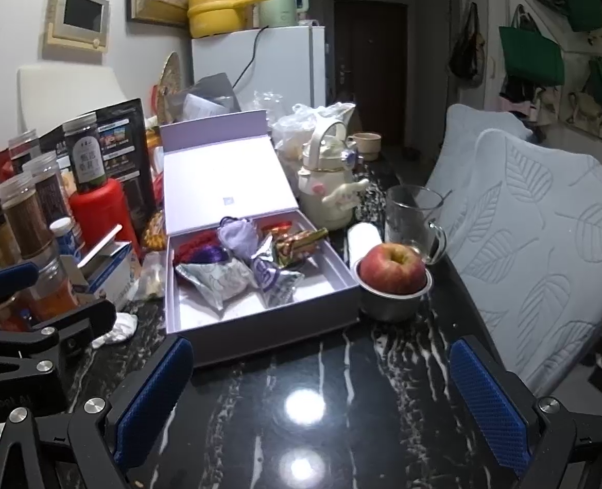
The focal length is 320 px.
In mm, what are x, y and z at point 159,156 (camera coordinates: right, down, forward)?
(-347, -213, 702)

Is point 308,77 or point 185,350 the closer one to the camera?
point 185,350

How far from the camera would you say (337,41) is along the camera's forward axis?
10.608 ft

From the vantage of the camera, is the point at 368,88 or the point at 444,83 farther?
the point at 368,88

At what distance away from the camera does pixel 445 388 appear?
0.284 m

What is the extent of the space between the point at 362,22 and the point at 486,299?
12.492 ft

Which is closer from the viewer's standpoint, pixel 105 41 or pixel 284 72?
pixel 105 41

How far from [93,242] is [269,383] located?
35.0 centimetres

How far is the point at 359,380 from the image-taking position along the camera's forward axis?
0.307m

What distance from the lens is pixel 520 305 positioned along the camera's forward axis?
1.328 ft

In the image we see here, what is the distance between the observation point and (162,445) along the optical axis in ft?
0.793

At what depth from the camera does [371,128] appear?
147.97 inches

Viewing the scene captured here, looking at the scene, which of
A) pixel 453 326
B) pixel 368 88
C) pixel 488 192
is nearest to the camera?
pixel 453 326

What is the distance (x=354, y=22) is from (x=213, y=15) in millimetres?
3006

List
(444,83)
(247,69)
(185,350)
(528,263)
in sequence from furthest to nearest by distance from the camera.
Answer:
(444,83)
(247,69)
(528,263)
(185,350)

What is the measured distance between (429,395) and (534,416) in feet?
0.834

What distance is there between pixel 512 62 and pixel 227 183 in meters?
1.797

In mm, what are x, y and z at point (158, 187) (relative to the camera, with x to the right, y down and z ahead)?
(-286, -112, 586)

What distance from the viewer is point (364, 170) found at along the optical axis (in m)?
0.869

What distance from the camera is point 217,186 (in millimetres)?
543

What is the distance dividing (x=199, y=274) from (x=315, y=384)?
8.09 inches

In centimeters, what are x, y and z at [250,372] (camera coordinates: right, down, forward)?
(-5.7, 13.9, 32.3)

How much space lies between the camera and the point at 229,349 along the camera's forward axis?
1.091 ft
